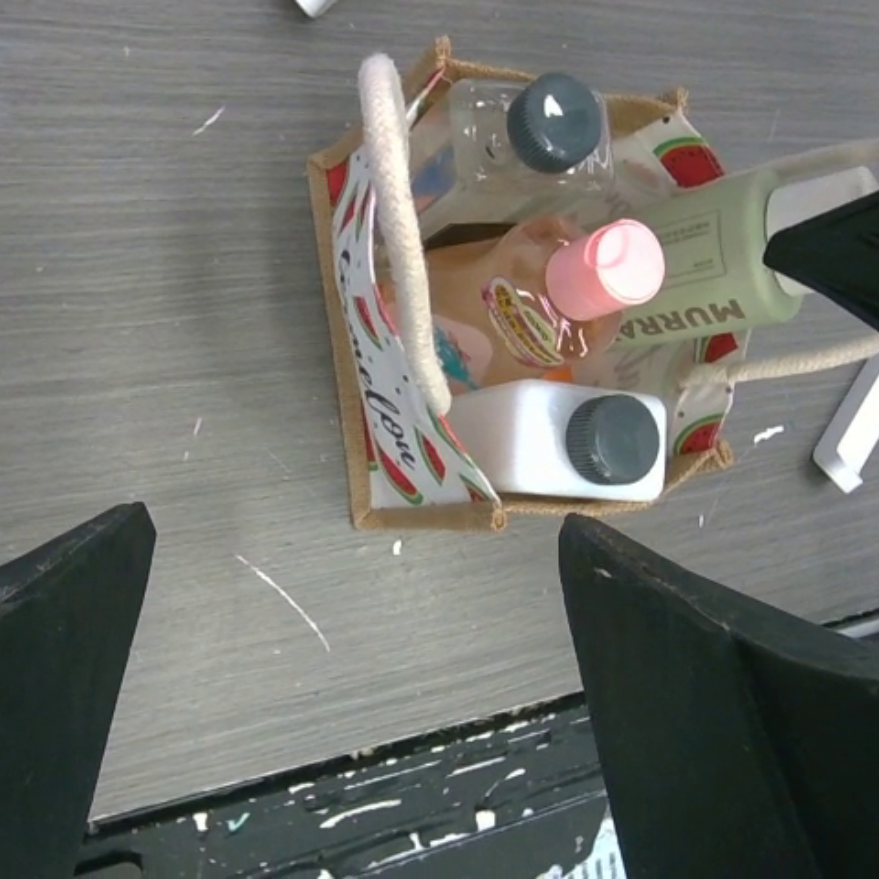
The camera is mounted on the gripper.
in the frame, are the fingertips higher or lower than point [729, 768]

Higher

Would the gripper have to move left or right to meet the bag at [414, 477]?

Right

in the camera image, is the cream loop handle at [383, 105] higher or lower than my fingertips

Higher

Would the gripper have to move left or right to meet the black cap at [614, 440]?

Right

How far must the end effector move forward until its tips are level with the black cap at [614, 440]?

0.091m

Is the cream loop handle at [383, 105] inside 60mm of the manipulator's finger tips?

No

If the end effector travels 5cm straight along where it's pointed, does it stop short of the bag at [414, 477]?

Yes

